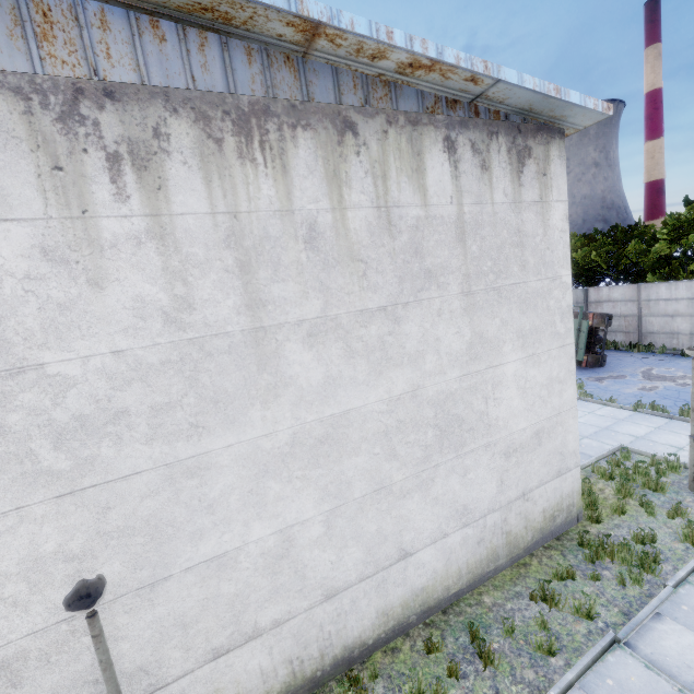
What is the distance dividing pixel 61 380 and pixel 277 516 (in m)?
2.94

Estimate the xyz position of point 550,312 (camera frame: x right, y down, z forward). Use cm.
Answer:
(387, -67, 667)

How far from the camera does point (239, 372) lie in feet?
14.1

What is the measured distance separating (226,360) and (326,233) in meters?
2.08

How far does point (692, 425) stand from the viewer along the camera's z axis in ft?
25.7

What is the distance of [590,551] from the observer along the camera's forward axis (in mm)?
6499

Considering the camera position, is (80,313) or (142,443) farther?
(142,443)

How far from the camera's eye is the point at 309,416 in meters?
4.73

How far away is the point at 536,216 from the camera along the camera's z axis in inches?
248

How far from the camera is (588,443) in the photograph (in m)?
10.8

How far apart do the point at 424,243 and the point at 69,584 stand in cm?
602

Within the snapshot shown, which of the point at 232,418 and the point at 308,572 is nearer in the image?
the point at 232,418

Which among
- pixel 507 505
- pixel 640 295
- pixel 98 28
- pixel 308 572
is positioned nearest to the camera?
pixel 98 28

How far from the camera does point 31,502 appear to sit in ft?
11.5

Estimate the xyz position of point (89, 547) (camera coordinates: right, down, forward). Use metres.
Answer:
(-2.77, 2.15, 3.75)

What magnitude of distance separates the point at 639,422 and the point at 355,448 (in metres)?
11.7

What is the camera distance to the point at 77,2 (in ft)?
11.1

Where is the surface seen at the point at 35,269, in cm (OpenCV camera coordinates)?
(-302, -75, 339)

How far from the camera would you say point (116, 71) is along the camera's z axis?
3540mm

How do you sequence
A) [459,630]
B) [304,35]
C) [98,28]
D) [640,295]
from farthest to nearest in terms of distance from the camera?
[640,295], [459,630], [304,35], [98,28]

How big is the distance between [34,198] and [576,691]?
858 cm

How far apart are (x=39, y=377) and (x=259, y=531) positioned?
9.96ft
